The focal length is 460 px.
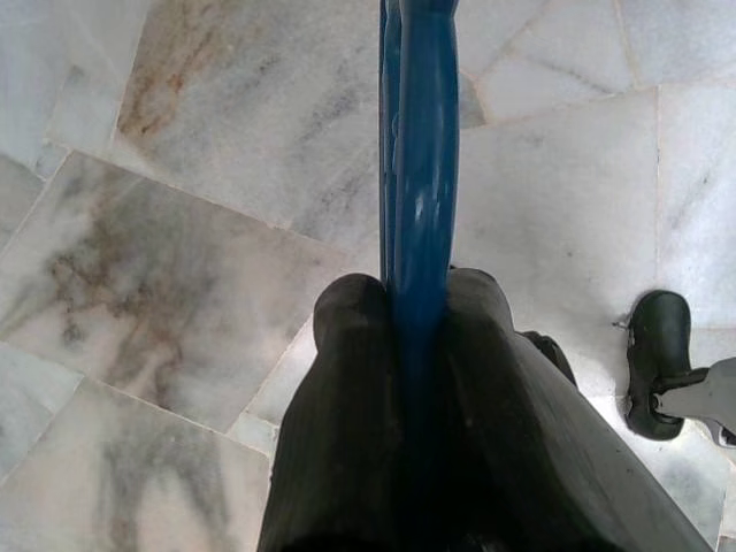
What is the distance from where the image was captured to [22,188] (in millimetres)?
684

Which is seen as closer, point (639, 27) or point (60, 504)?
point (639, 27)

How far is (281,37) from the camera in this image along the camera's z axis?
2.015 ft

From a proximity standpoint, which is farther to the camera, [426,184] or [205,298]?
[205,298]

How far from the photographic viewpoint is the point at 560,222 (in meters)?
0.59

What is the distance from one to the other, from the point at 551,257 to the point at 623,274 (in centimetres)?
9.4

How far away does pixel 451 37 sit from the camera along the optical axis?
6.8cm

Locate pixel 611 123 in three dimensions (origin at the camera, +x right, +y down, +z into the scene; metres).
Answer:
(0.309, -0.200, 0.574)

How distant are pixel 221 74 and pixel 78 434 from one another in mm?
583

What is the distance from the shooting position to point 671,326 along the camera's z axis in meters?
0.56

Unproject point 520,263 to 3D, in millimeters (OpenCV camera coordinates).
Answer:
(200, -23, 599)

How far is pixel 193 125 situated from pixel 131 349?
34.2 cm

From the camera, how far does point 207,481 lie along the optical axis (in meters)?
0.68

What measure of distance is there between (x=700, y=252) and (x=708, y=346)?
4.81 inches

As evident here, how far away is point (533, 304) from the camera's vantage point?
23.45 inches

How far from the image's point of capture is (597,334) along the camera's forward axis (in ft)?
1.95

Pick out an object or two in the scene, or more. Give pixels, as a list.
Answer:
- blue hanger (416, 148)

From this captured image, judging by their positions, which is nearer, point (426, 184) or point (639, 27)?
point (426, 184)
